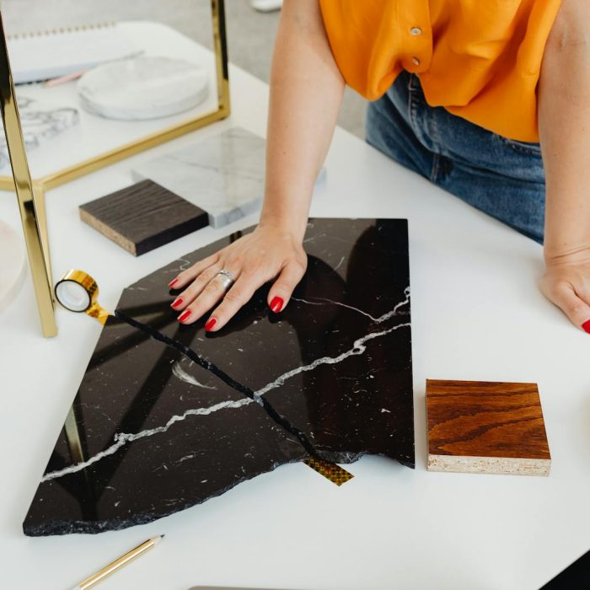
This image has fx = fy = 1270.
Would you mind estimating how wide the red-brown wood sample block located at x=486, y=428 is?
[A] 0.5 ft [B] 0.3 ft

[B] 0.3 ft

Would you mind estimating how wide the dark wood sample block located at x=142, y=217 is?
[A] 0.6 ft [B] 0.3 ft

[B] 0.3 ft

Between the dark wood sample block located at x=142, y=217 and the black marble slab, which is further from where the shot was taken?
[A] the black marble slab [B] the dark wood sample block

[B] the dark wood sample block

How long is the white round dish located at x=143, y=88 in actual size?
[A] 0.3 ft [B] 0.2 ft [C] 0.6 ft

[C] 0.6 ft

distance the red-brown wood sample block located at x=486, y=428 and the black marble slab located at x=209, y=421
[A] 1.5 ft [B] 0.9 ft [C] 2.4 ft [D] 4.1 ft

[B] 0.9 ft

